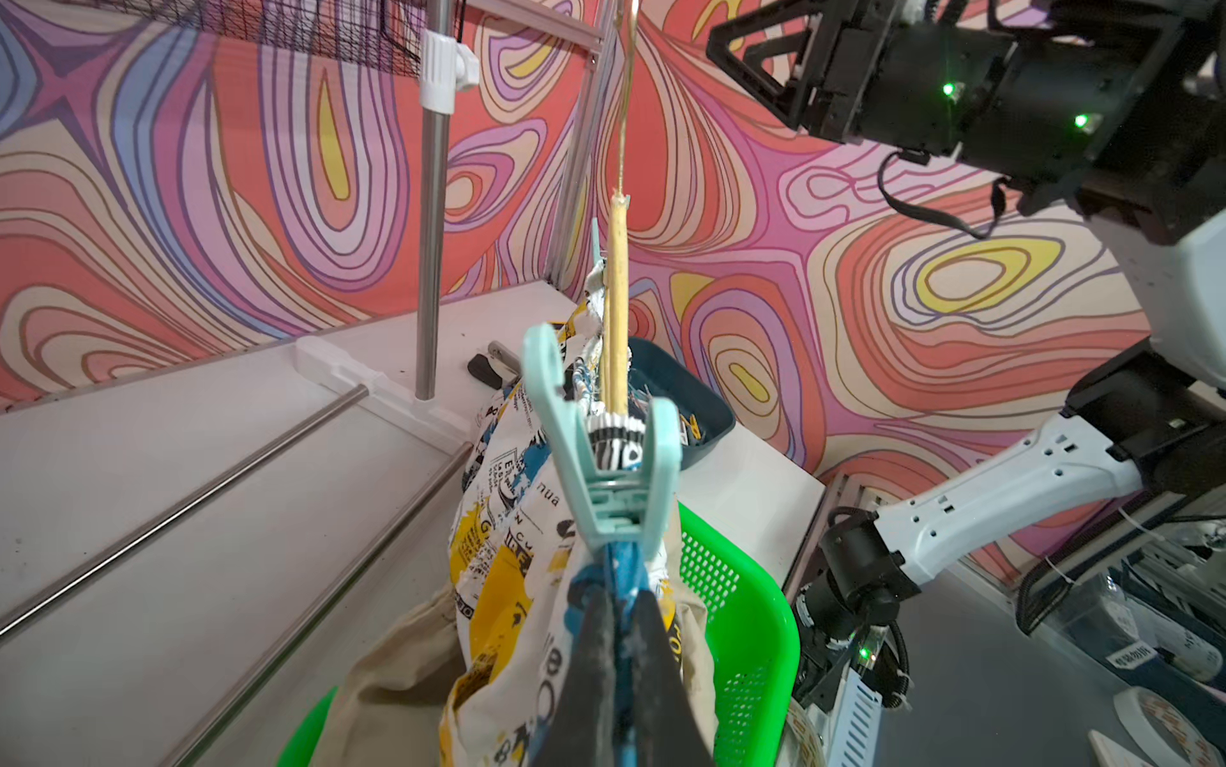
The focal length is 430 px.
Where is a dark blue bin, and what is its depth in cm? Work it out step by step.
Position in the image: (670, 381)
Endpoints: (643, 339), (711, 447)
Span in the image = √((711 - 643)² + (447 - 339)²) = 128 px
Actual span ≈ 22.2 cm
Distance = focal length × actual span / span in the image = 430 × 22.2 / 128 = 74.6 cm
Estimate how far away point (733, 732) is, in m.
0.352
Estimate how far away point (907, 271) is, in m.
0.620
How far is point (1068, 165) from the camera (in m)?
0.221
